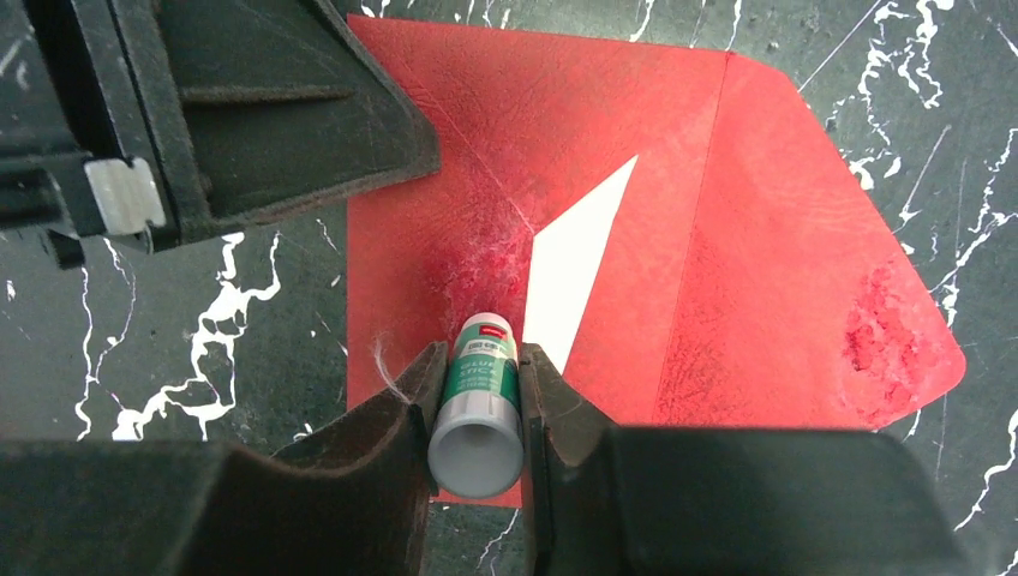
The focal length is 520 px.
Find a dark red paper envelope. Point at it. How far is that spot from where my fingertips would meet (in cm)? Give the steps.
Where the fingertips would meet: at (482, 355), depth ≈ 14.9 cm
Dark red paper envelope: at (712, 285), depth ≈ 16.8 cm
Ahead = object depth − fingertip depth = 16.8 − 14.9 = 1.9 cm
Right of the fingertips ≈ 7.3 cm
Down from the fingertips ≈ -2.0 cm
Distance = √(ahead² + right² + down²) = √(1.9² + 7.3² + (-2.0)²) = 7.8 cm
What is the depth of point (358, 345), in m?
0.180
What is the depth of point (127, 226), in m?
0.065
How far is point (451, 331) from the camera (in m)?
0.175
